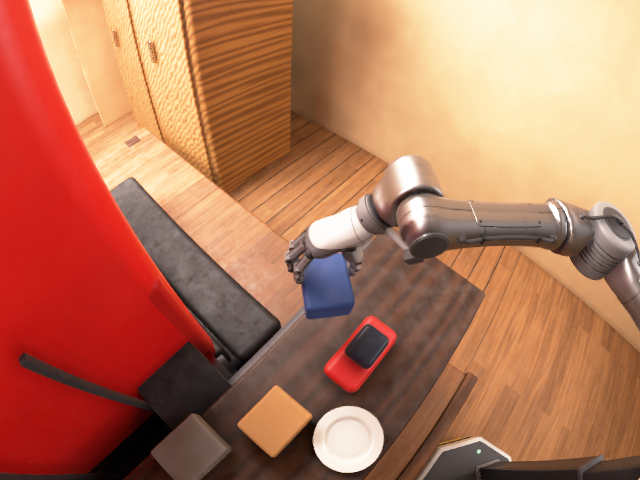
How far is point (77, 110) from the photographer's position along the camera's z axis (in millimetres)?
2602

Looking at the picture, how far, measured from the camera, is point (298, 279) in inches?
21.83

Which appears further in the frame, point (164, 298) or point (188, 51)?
point (188, 51)

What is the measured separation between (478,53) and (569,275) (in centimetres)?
168.3

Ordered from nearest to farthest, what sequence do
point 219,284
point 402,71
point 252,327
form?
point 252,327, point 219,284, point 402,71

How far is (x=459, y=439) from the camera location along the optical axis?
1.22 meters

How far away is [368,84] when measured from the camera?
6.954 ft

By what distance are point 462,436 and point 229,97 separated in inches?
89.70

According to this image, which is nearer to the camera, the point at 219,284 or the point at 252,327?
the point at 252,327

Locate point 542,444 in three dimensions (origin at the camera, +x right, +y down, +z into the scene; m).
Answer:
(1.322, 1.215, 1.290)

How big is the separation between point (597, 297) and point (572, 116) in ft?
4.59

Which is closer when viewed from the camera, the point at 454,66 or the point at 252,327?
the point at 252,327

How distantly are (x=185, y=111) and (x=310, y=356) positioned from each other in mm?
1622

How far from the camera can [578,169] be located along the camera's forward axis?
142.3cm

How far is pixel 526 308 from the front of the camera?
181.6 cm

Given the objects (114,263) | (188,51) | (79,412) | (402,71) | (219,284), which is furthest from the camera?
(402,71)

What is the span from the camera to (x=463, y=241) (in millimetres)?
359

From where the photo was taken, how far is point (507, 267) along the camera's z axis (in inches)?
78.60

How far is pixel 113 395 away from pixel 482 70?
83.28 inches

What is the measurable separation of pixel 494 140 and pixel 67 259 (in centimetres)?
211.7

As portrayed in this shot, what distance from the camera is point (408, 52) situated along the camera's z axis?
1744mm

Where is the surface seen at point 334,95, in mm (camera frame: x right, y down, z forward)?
(117, -1169, 2399)

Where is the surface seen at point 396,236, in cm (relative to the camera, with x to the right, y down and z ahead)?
(10.8, -0.5, 44.0)
